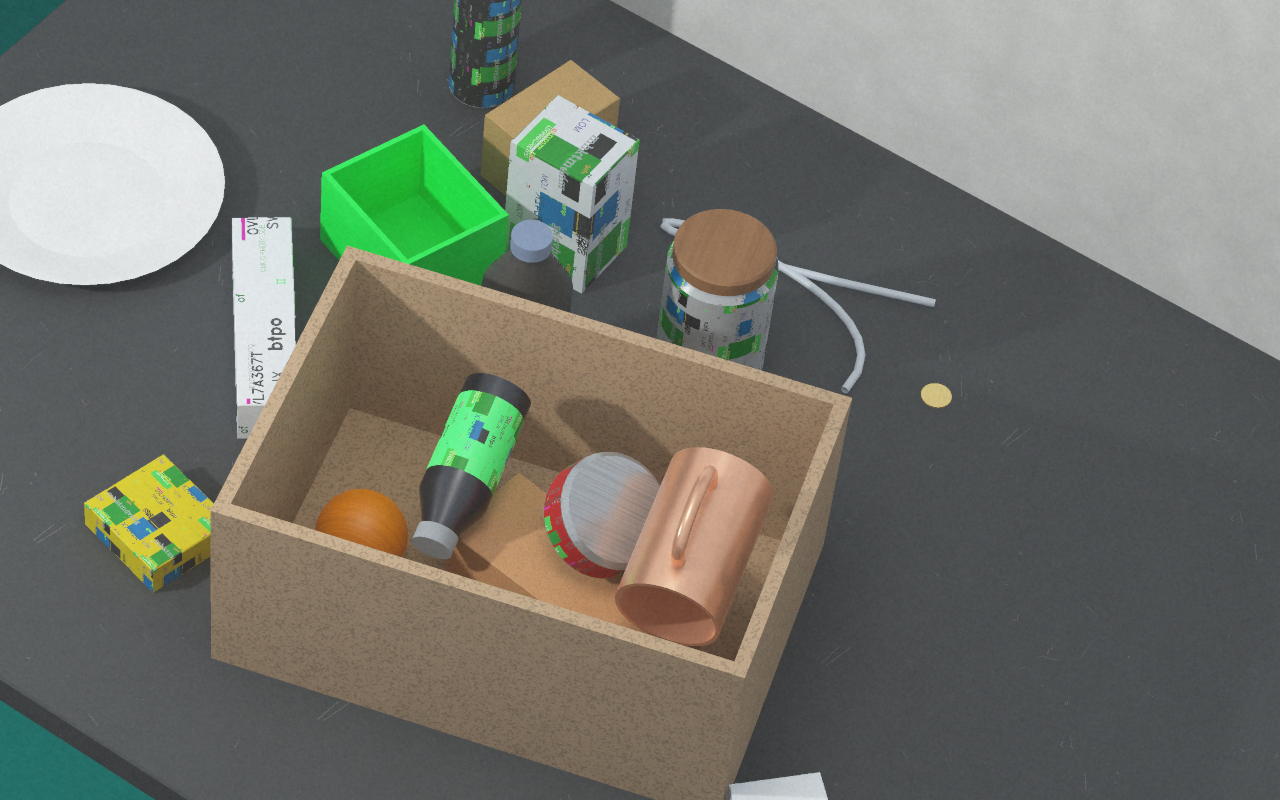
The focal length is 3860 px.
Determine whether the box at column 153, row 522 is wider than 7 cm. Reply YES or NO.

YES

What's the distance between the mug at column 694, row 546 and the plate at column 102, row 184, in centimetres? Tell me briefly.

Just about 66 cm.

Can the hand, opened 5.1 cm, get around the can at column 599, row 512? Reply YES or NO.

NO

